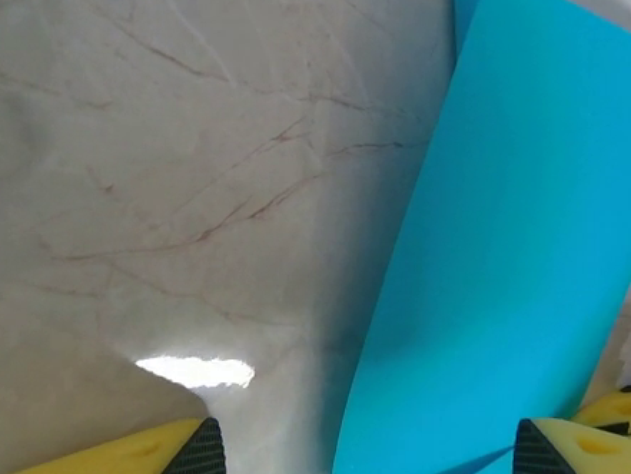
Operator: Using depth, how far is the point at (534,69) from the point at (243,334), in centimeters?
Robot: Around 7.3 centimeters.
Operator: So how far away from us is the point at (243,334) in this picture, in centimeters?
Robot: Close to 9.3 centimeters.
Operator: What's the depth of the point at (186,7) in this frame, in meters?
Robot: The point at (186,7) sits about 0.072 meters away.
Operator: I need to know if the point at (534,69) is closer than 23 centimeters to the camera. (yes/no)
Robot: Yes
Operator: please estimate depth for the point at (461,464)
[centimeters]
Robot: I'd estimate 13.5 centimeters.
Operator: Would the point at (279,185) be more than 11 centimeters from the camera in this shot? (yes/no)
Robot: No
